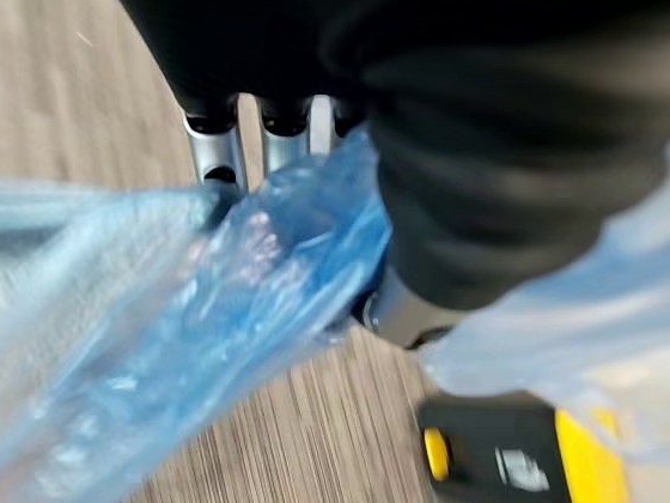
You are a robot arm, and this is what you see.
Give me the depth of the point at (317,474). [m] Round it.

The depth is 0.75m.

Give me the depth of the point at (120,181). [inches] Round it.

25in, roughly.

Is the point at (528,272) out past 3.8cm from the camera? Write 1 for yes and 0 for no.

1

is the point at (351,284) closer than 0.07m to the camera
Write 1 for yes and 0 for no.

0

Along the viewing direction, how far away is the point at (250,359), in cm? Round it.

11cm or so.

